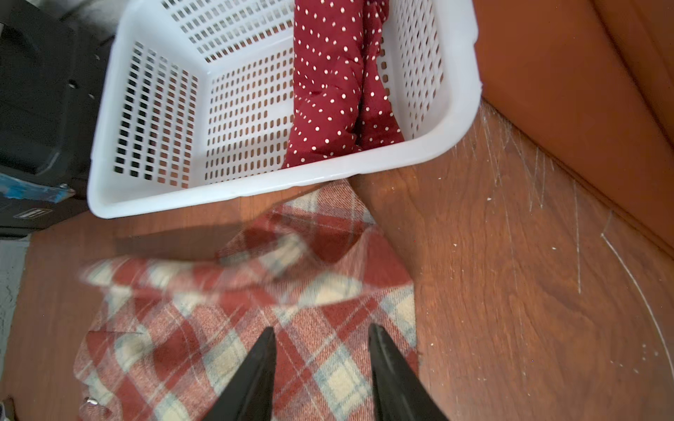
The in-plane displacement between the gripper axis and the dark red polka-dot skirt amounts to 0.3cm left and 8.2cm up.
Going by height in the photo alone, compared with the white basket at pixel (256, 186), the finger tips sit lower.
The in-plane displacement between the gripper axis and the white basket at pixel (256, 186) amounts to 5.5cm left and 2.4cm up.
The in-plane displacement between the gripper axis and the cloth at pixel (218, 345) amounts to 13.0cm left and 16.5cm down.
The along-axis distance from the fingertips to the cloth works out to 11.4cm.
